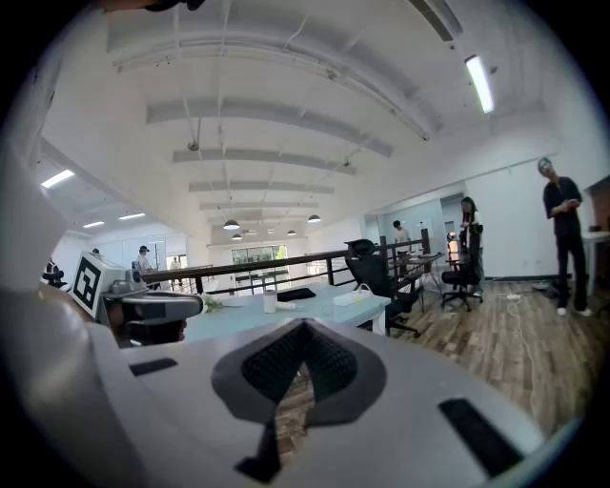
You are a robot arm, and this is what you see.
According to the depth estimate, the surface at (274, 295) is 0.7 m from the camera.
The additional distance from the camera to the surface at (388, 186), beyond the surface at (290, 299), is 2.9 m.
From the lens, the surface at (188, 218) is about 4.2 m away.
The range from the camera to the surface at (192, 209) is 4.3 m.
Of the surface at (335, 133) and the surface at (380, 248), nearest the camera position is the surface at (380, 248).
